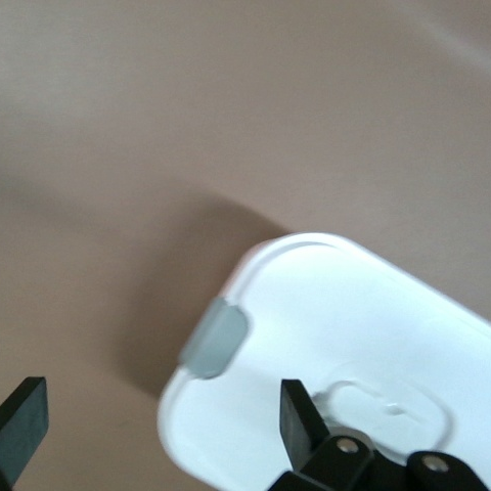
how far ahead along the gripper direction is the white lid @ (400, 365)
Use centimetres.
The white lid @ (400, 365): 15.2 cm.
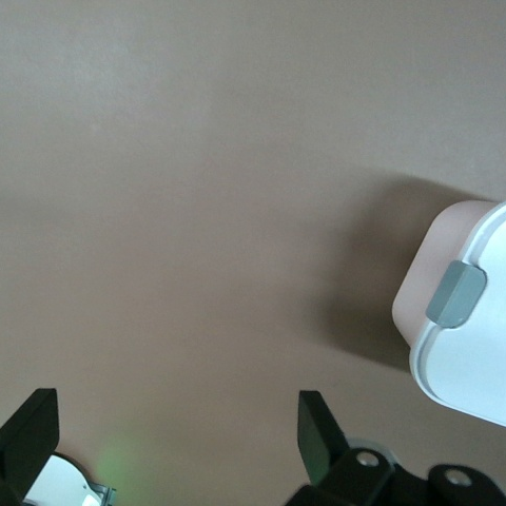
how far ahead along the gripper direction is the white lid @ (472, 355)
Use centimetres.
The white lid @ (472, 355): 24.9 cm.
